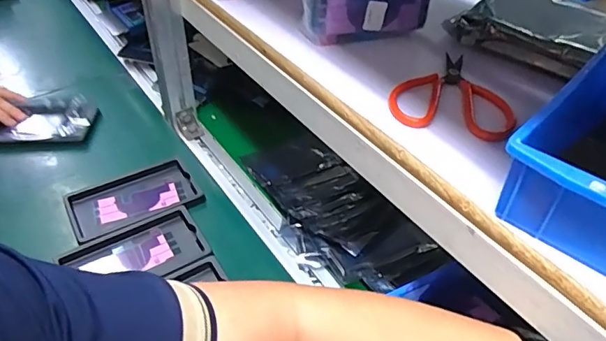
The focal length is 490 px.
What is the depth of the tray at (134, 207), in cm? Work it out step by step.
Edges: (70, 221), (192, 178)
Actual size across the line of sight ≈ 17.1 cm
Size in the image = √((192 − 70)² + (221 − 178)²) = 129 px
Depth = focal length × actual size ÷ size in the image = 490 × 17.1 ÷ 129 = 65.0 cm
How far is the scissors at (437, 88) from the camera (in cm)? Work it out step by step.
Edges: (388, 108), (511, 108)
Actual size across the line of sight ≈ 11.0 cm
Size in the image = 511 − 388 = 123 px
Depth = focal length × actual size ÷ size in the image = 490 × 11.0 ÷ 123 = 43.8 cm
